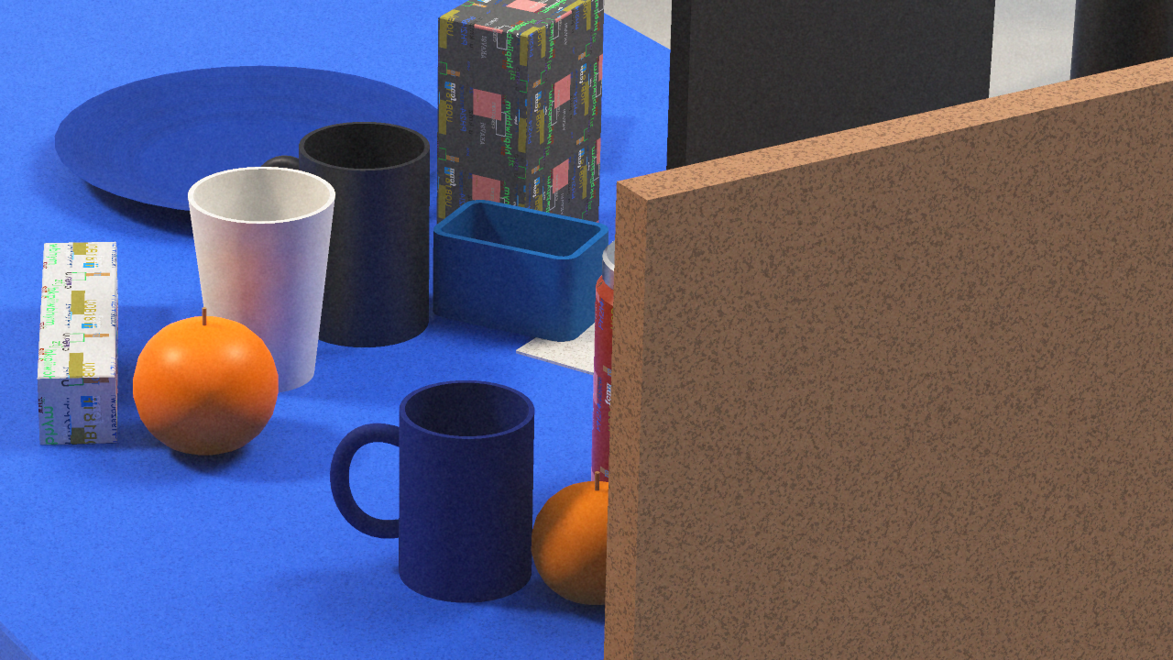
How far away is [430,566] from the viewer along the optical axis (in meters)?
2.111

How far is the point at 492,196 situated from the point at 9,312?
0.301m

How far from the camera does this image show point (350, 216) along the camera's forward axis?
2365 millimetres

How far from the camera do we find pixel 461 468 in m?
2.082

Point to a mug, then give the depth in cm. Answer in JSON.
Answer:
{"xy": [454, 489], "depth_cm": 208.7}

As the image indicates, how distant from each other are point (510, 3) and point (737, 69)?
81.2 cm

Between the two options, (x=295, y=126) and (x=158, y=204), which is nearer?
(x=158, y=204)

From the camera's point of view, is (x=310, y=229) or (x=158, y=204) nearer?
(x=310, y=229)

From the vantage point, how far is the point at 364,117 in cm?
270.8

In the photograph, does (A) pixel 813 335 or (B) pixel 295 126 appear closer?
(A) pixel 813 335

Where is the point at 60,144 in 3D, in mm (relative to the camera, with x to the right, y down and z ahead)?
(-341, -120, 2623)

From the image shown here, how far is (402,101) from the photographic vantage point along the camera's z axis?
2.712 m

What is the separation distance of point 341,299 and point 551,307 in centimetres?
12.4

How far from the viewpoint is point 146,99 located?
8.904 ft

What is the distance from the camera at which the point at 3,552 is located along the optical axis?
84.82 inches

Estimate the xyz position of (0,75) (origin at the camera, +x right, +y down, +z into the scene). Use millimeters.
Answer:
(-404, -175, 2793)

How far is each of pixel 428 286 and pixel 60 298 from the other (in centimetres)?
22.3

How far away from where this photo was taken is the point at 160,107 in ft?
8.896

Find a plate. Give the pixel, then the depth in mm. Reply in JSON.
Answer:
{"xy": [219, 125], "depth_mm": 2707}
